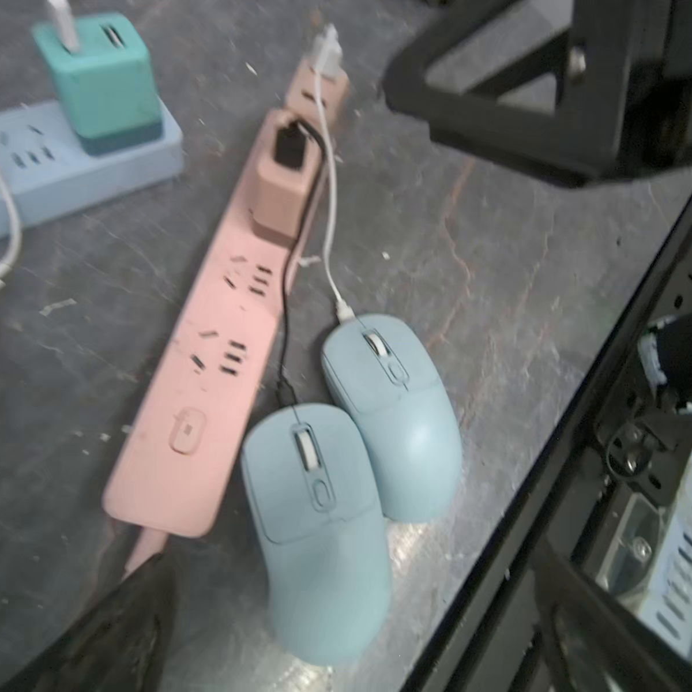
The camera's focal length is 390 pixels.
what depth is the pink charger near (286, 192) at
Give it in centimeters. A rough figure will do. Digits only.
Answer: 18
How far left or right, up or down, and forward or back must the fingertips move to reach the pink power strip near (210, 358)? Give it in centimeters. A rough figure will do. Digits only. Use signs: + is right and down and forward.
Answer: (-7, +0, +10)
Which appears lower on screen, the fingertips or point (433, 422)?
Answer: the fingertips
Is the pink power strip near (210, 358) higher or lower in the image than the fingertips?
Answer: higher
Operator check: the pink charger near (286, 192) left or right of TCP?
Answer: left
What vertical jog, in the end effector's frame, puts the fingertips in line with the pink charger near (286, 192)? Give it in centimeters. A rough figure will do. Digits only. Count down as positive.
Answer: -7
